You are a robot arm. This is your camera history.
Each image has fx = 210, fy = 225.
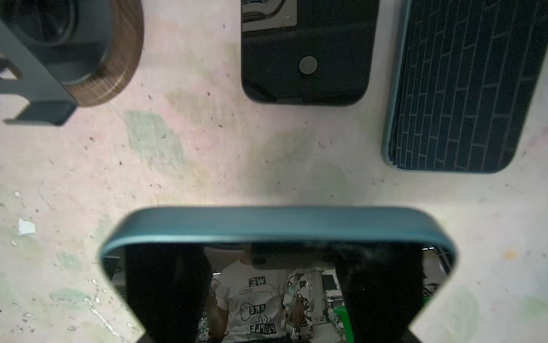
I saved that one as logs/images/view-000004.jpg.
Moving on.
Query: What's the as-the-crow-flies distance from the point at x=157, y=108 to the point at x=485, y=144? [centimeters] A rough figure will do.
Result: 20 cm.
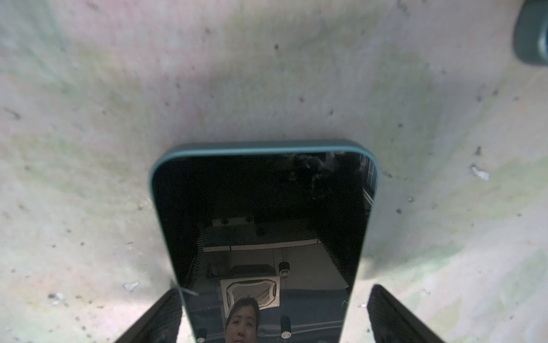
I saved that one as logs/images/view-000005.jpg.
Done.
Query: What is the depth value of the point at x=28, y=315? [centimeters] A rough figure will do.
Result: 9 cm.
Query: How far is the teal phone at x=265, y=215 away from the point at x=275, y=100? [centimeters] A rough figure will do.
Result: 4 cm.
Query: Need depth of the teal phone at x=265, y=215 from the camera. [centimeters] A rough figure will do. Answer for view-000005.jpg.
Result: 7 cm.
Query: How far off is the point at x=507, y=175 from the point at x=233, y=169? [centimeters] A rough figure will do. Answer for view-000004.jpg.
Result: 17 cm.
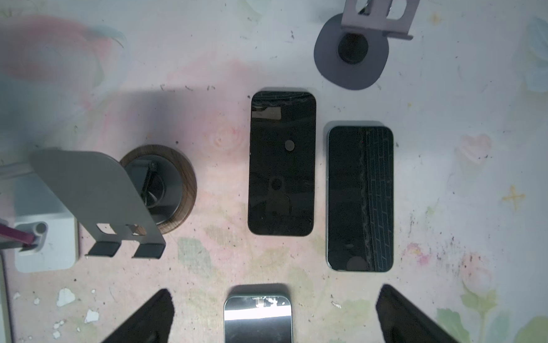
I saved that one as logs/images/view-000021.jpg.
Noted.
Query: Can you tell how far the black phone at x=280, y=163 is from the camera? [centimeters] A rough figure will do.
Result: 23 cm.
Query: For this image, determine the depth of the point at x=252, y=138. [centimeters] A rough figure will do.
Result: 23 cm.
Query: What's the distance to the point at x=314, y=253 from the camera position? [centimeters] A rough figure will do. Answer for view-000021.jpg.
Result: 23 cm.
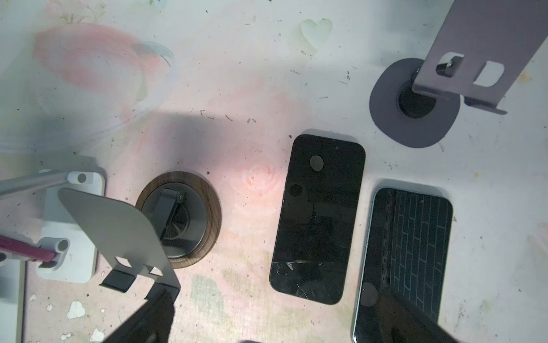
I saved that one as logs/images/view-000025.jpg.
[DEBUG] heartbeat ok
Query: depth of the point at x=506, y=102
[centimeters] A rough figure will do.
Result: 21 cm.
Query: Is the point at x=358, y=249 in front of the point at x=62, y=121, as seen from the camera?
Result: Yes.
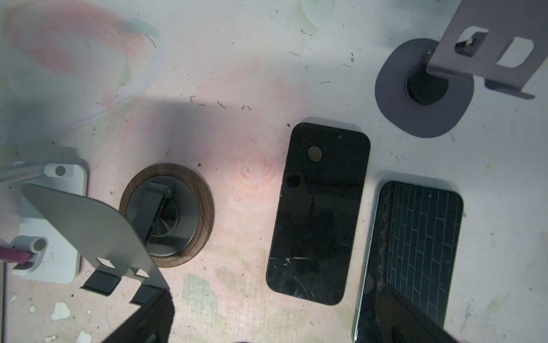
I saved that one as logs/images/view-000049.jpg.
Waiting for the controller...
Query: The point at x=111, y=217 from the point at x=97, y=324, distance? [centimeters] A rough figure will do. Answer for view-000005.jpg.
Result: 6 cm.
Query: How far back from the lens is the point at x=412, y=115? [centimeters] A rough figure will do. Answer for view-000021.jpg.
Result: 25 cm.
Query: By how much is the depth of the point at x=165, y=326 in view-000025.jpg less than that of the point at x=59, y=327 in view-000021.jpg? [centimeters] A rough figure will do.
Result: 14 cm.
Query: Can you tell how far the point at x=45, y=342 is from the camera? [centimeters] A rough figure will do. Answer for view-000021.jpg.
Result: 22 cm.
